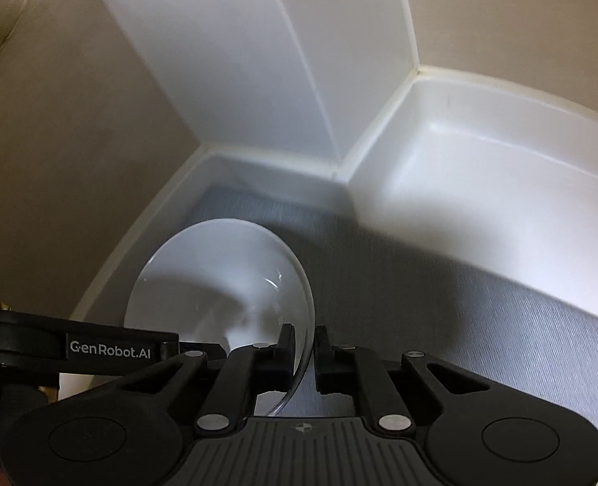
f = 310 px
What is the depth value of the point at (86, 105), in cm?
16.5 cm
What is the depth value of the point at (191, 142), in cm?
24.3 cm
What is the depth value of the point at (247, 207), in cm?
22.5 cm
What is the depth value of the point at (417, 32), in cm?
19.2 cm
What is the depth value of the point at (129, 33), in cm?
15.7 cm
